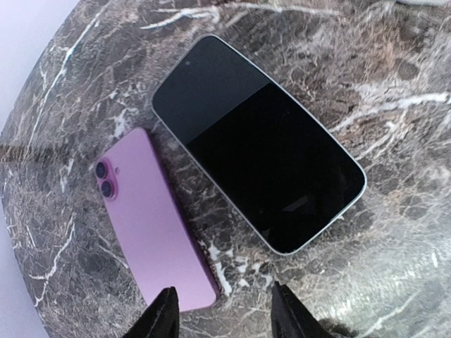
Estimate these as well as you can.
Put a dot at the midpoint of the purple phone located at (163, 256) and the bare black phone located at (273, 160): is the bare black phone located at (273, 160) to the dot's right or left?
right
If someone who confuses left with right were asked to point at the object on the right here, which would they point at, the purple phone located at (163, 256) or the bare black phone located at (273, 160)?
the purple phone
